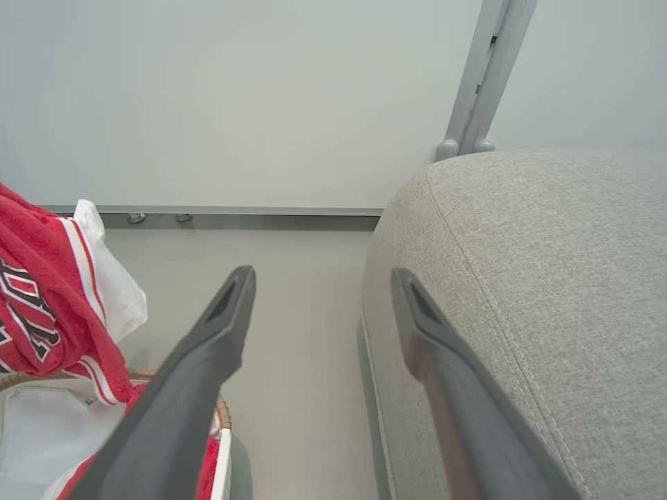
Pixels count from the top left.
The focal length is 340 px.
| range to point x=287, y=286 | 67.1 cm. |
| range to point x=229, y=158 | 64.6 cm. |
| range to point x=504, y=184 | 32.5 cm. |
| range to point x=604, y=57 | 56.9 cm. |
